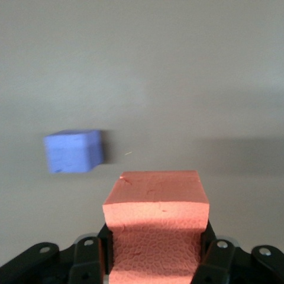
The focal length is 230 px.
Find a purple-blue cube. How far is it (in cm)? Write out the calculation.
Position in the image: (73, 151)
Edges: (45, 153), (102, 150)
Apparent size = √((102 - 45)² + (153 - 150)²) = 57 px
Real size ≈ 8.8 cm
Distance = focal length · real size / apparent size = 230 · 8.8 / 57 = 35.5 cm
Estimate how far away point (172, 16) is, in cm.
35.0
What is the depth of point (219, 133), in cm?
38.4
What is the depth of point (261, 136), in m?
0.382
